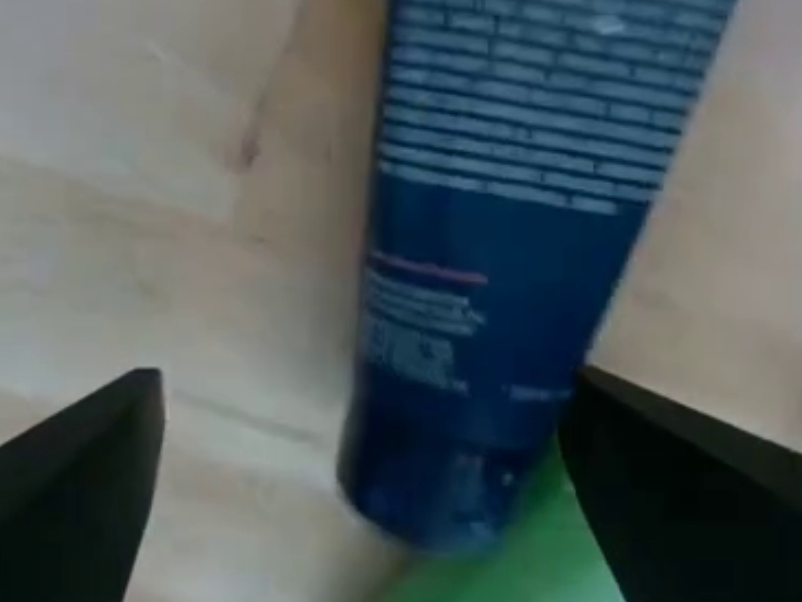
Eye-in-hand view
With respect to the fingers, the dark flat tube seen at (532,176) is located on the right.
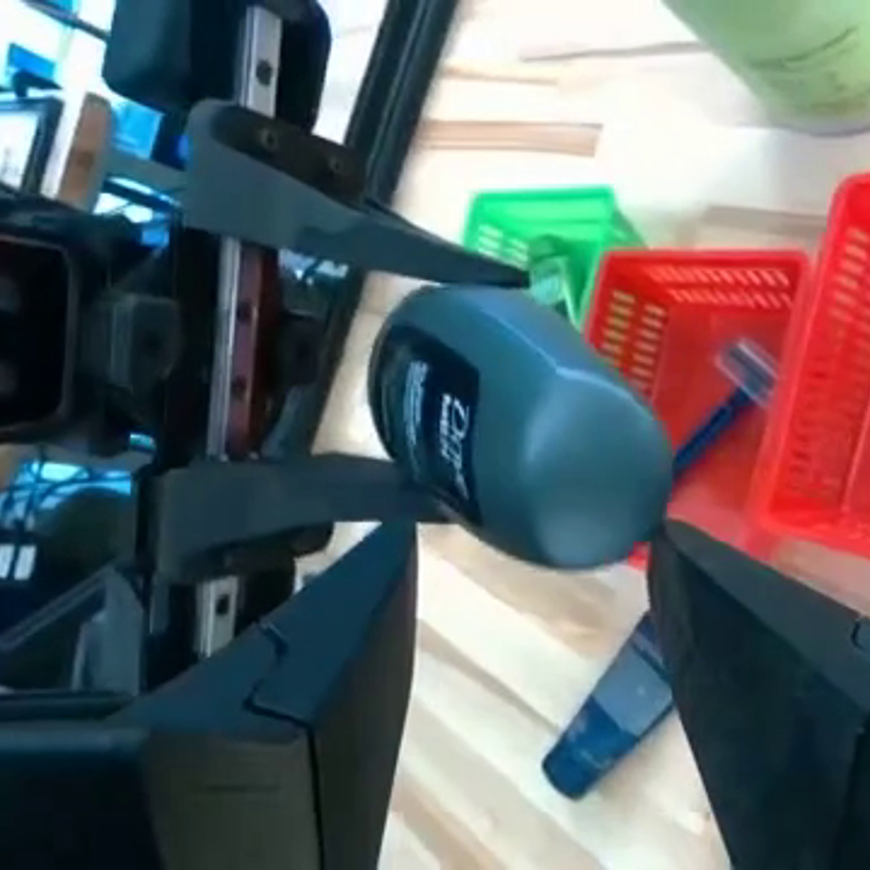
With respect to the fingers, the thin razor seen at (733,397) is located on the right.
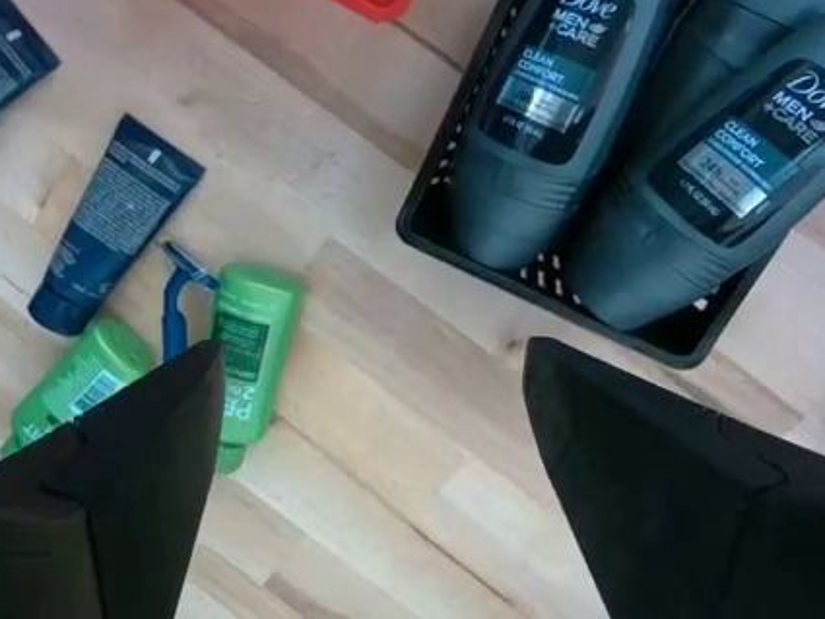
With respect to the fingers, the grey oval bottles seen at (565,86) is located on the right.
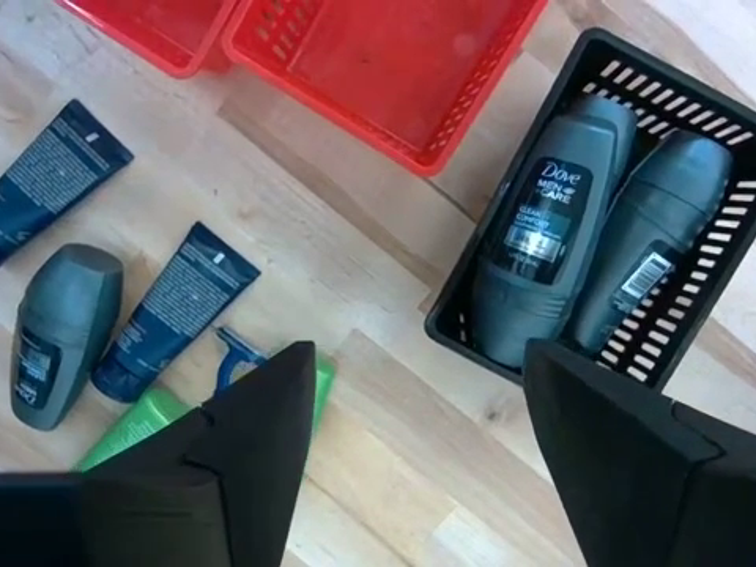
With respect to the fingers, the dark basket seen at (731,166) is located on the right.
